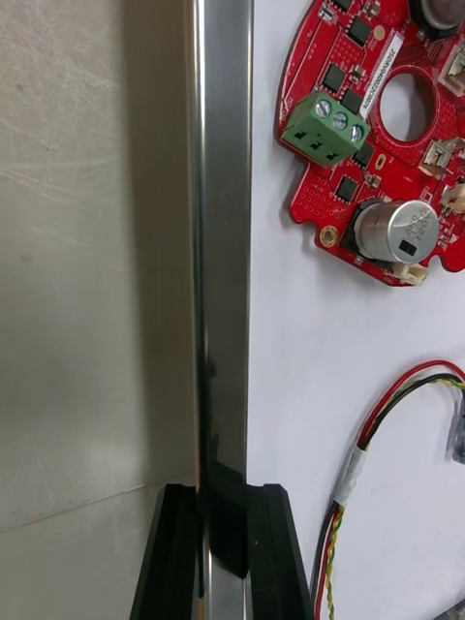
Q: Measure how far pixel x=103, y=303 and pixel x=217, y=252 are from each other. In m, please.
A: 0.040 m
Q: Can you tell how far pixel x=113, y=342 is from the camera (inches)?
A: 4.1 in
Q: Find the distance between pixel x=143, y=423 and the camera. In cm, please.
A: 11.3 cm
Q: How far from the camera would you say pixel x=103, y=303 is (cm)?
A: 9.9 cm
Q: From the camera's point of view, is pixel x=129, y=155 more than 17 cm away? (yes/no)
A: No
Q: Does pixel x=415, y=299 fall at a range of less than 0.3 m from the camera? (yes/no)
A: Yes
